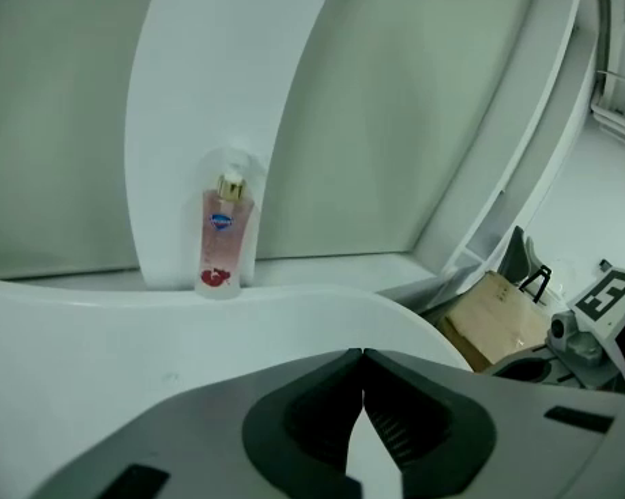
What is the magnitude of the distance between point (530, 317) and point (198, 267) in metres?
1.139

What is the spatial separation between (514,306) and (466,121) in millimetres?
794

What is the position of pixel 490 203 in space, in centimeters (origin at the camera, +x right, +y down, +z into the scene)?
(74.7, -20.3, 65.7)

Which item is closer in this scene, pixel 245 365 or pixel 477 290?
pixel 245 365

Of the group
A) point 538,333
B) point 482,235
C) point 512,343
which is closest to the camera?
point 512,343

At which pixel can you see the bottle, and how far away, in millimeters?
[225, 238], 302 millimeters

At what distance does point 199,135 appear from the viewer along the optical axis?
23.6 cm

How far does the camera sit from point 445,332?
1.439 ft

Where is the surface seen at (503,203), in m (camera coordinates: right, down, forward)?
(1.401, -0.357, 1.104)

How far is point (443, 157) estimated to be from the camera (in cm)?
64.1

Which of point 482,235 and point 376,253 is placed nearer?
point 376,253

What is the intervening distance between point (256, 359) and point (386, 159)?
2.128ft

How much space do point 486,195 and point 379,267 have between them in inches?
21.59

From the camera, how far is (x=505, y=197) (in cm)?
107.8

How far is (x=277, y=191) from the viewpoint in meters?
0.505

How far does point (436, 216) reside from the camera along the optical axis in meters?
0.827

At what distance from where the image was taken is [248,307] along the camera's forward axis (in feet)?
1.299

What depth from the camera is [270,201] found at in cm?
51.8
